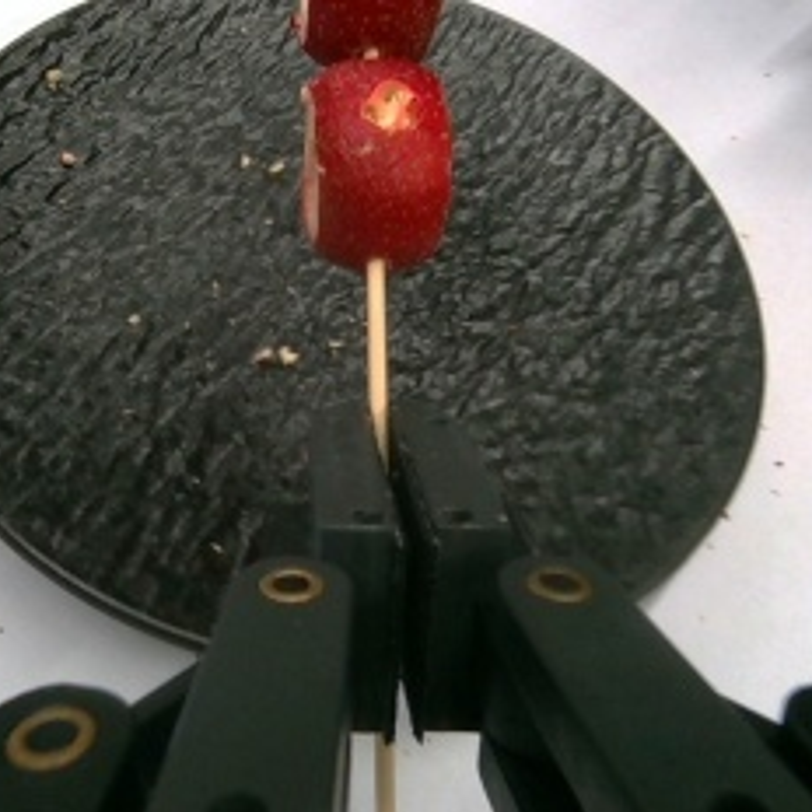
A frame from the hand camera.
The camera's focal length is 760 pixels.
To grasp the red fruit chunk at (376,152), the gripper must open about 0.018 m.
Ranking the round black plate and the red fruit chunk at (376,152) by depth, the farther comes out as the round black plate.
